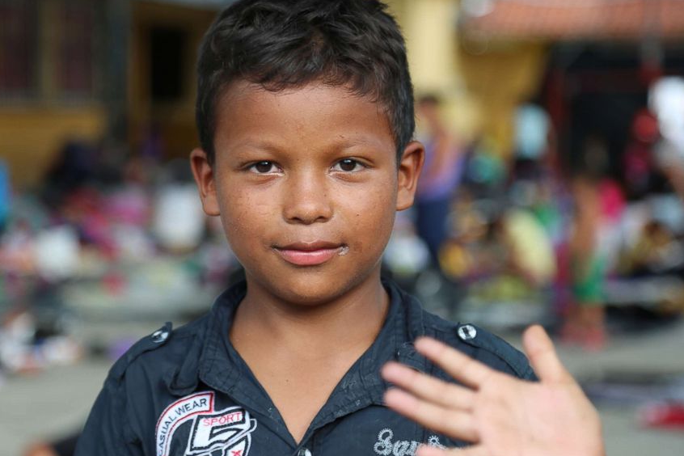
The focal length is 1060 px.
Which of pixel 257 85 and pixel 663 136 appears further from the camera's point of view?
pixel 663 136

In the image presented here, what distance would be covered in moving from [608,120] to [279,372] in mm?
10315

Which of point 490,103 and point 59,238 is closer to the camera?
point 59,238

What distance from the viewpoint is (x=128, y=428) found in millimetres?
1601

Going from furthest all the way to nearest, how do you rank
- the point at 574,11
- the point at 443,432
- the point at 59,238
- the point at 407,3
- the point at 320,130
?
the point at 407,3 → the point at 574,11 → the point at 59,238 → the point at 320,130 → the point at 443,432

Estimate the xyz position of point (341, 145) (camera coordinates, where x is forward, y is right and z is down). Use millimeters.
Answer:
(1555, -1, -121)

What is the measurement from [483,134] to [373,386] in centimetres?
1872

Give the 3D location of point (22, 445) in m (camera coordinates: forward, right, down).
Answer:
(4.93, -1.50, 1.02)

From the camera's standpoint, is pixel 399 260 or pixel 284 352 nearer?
pixel 284 352

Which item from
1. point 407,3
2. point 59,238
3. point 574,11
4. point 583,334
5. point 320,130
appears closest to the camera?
point 320,130

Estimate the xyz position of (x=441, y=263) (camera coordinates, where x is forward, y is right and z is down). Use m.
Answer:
(8.11, 0.76, 0.27)

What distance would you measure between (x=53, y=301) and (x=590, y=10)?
413 inches

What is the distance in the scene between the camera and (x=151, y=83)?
20437mm

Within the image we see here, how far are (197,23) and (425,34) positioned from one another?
436 cm

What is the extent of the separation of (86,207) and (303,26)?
33.9 ft

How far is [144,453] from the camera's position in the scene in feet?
5.22

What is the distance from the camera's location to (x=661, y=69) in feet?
38.1

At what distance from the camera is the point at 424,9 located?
19760mm

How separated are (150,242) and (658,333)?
18.4ft

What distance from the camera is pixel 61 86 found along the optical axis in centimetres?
1631

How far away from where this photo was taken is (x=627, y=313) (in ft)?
26.8

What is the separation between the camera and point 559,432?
1300 millimetres

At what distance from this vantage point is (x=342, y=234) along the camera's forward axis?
1569mm
